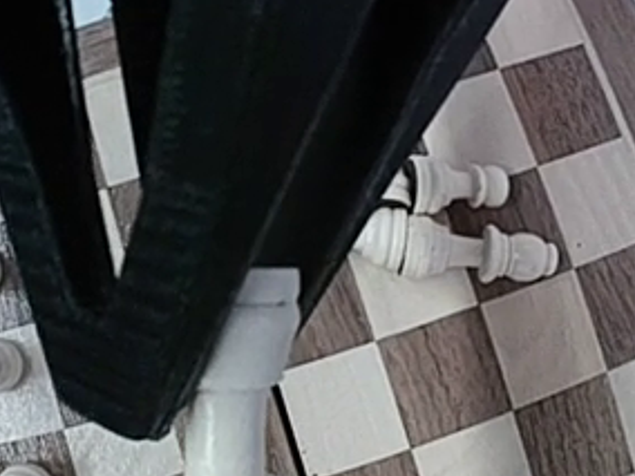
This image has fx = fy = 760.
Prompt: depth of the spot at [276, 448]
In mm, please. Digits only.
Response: 196

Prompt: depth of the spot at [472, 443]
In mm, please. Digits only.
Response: 199

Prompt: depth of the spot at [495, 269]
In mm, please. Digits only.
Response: 194

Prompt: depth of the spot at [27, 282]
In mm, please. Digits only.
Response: 87

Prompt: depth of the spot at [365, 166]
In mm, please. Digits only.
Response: 95

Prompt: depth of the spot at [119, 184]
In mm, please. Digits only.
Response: 206

